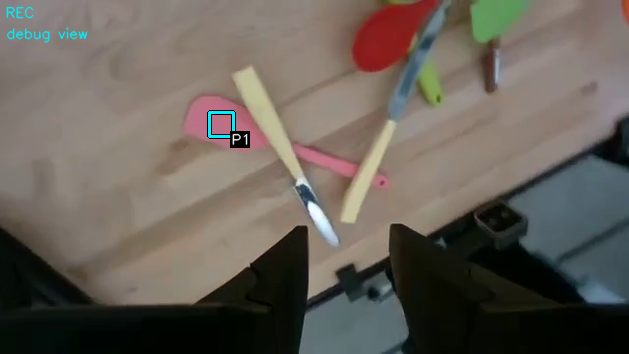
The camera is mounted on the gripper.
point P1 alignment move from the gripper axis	left 8.9 cm, up 0.9 cm
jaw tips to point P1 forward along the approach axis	16.4 cm
